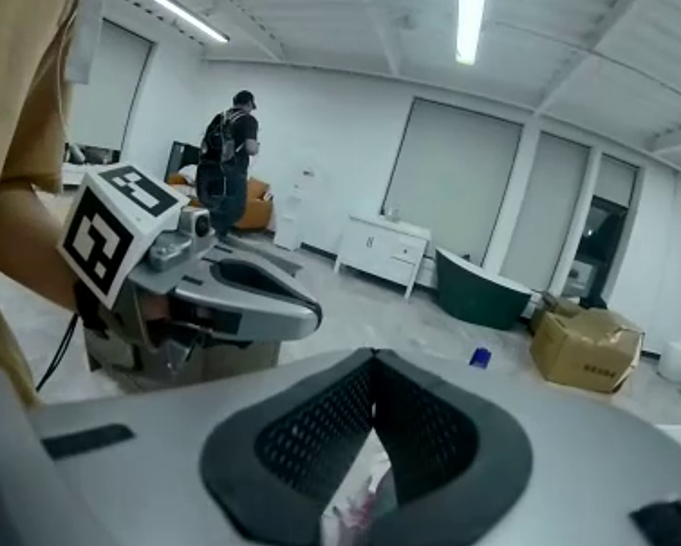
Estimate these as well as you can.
- more distant: the point at column 237, row 62 or the point at column 396, row 11: the point at column 237, row 62
- more distant: the point at column 313, row 179 or the point at column 345, row 26: the point at column 313, row 179
- more distant: the point at column 288, row 188 or the point at column 560, row 118: the point at column 288, row 188
- measured distance the point at column 237, row 62 to the point at column 288, row 188: 265 cm
- distance camera to the point at column 539, row 349: 227 cm
- spatial distance the point at column 560, row 118 to the point at column 539, row 349: 275 cm
- distance from the point at column 396, row 11 to the point at column 345, row 26: 77 cm
